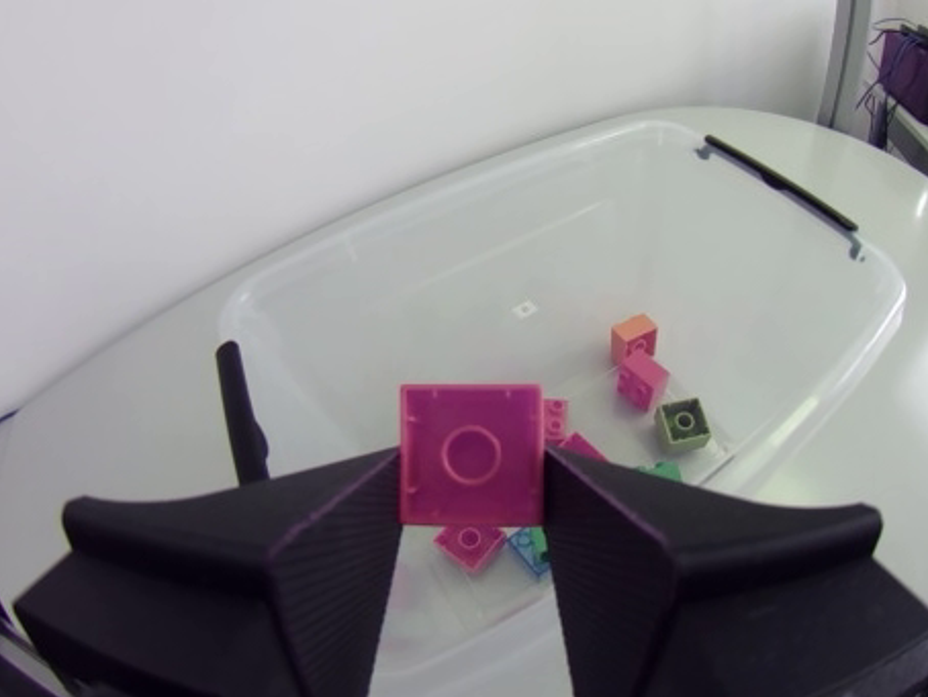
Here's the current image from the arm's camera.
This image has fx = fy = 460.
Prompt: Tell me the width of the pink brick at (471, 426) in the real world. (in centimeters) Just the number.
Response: 3.0

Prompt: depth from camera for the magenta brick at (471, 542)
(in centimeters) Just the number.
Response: 26.3

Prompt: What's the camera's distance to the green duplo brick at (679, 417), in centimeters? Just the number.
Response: 29.0

